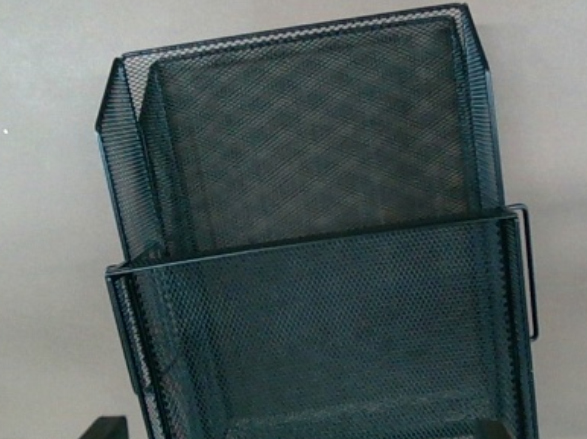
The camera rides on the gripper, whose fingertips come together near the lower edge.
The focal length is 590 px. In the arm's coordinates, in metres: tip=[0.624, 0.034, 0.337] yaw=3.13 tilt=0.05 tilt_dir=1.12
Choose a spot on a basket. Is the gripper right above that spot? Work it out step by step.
Basket: pixel (317, 293)
Spot straight below the gripper: (337, 227)
Offset right in the image ~ -0.018 m
Offset up in the image ~ -0.057 m
Image right, in the arm's axes = (cos(yaw), sin(yaw)) = (cos(3.13), sin(3.13)) = (-1.000, 0.012)
Image up, in the arm's axes = (-sin(yaw), cos(yaw)) = (-0.012, -1.000)
Move = offset right * image right + offset up * image up = -0.018 * (-1.000, 0.012) + (-0.057) * (-0.012, -1.000) = (0.019, 0.057) m
Target = tip + move = (0.624, 0.034) + (0.019, 0.057) = (0.643, 0.091) m
Length of the move = sqrt(0.019**2 + 0.057**2) = 0.060 m
Lined up (within 0.02 m)? 0.060 >= 0.02, so no
